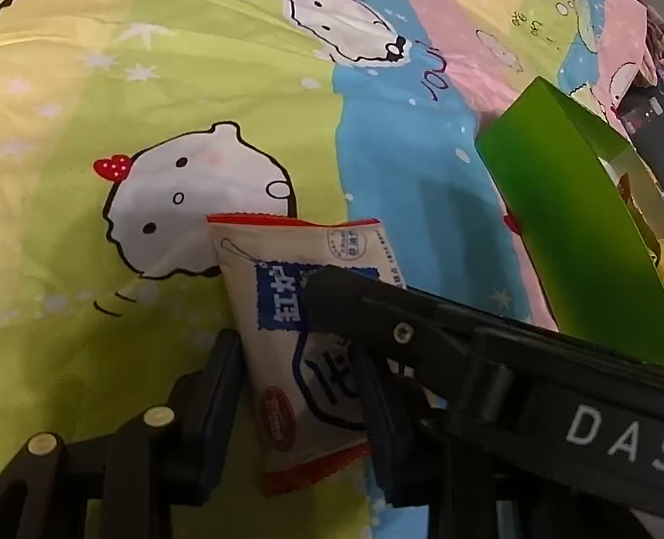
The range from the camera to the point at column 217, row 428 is 8 centimetres.
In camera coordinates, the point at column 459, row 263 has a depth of 19 centimetres.
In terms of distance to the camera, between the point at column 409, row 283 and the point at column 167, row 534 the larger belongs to the point at column 409, row 283.
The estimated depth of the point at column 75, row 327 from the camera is 10 centimetres.
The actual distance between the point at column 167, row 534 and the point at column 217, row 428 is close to 3 centimetres.
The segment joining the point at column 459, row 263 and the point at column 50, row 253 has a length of 17 centimetres.
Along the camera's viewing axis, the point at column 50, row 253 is 10 centimetres out.
